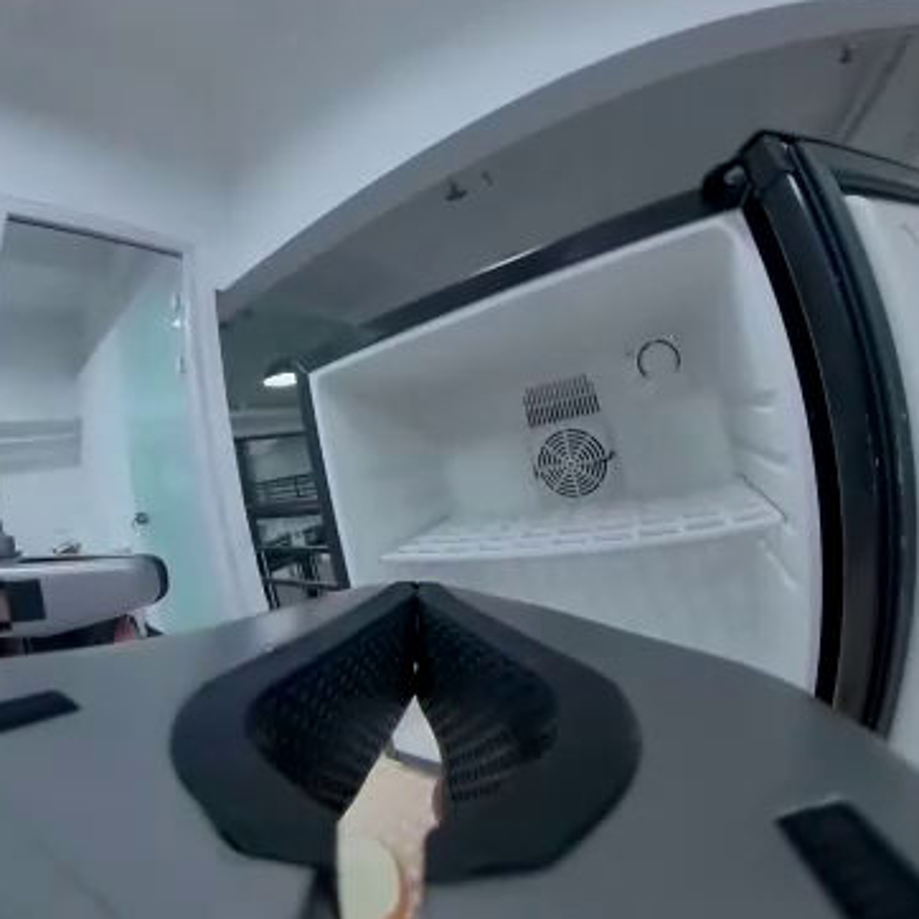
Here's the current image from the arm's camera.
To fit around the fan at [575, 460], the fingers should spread 8.1 centimetres.
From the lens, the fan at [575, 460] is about 43.1 centimetres away.
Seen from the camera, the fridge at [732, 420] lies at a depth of 30.7 centimetres.
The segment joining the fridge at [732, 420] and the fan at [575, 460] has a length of 17.7 centimetres.
